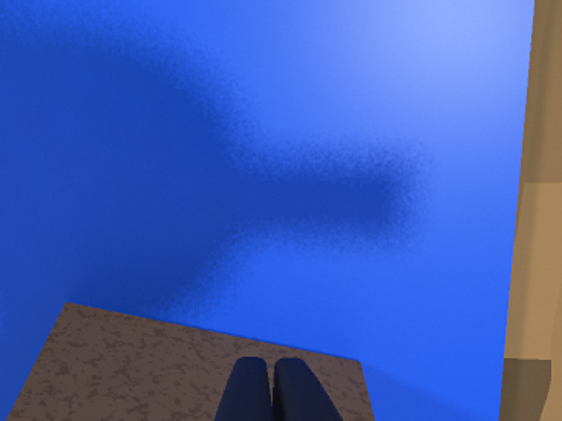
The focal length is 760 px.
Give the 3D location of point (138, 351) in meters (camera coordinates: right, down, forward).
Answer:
(-0.033, 0.032, 0.171)

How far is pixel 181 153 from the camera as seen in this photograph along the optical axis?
0.173 meters

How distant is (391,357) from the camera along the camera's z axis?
0.193m

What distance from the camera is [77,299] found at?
0.184 meters

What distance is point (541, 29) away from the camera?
0.169 m

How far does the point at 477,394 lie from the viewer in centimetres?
19.7

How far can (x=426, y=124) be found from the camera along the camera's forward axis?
6.78 inches

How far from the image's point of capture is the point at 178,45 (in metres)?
0.164

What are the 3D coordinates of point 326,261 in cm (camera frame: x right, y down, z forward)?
(1.1, 1.2, 18.3)

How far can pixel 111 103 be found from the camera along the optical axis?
16.8cm

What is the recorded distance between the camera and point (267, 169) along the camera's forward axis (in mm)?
175

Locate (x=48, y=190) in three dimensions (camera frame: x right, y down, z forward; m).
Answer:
(-0.055, -0.005, 0.174)
